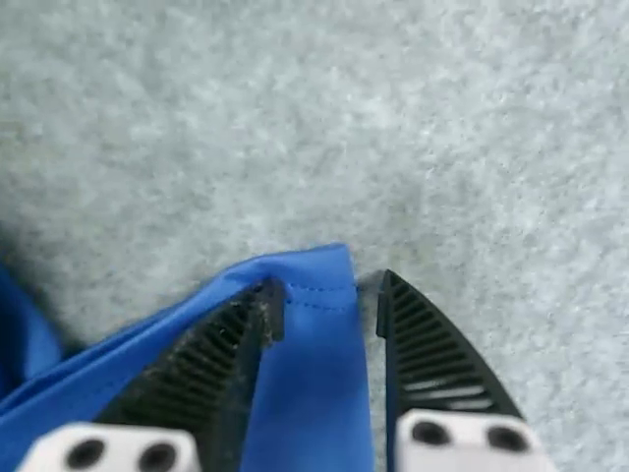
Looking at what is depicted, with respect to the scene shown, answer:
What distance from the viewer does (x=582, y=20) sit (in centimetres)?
10.4

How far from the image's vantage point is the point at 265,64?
0.092 m

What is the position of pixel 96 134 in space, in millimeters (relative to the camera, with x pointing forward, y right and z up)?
(90, -43, 19)

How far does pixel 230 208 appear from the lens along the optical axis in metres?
0.102

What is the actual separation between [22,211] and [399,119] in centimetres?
8.4

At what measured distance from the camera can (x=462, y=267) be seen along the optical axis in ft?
0.405

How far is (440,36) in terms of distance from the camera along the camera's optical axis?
0.099 meters

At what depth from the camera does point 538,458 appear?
70 mm

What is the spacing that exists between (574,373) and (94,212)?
0.505 ft

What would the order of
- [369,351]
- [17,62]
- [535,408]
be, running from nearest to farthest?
[17,62], [369,351], [535,408]

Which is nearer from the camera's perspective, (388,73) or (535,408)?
(388,73)

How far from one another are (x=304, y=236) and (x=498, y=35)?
0.209 ft

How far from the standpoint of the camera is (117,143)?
0.091 meters

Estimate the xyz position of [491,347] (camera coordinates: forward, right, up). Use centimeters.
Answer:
(13.7, 5.6, -3.6)

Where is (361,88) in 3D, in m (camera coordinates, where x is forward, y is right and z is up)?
(0.099, 0.011, 0.032)

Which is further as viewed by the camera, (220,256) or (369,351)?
(369,351)

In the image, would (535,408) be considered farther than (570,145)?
Yes

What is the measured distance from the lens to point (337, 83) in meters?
0.097

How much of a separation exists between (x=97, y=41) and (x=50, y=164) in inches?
1.02

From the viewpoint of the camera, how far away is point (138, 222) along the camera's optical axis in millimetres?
98

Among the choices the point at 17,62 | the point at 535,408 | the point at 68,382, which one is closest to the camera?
the point at 17,62

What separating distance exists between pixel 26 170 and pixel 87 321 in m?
0.037
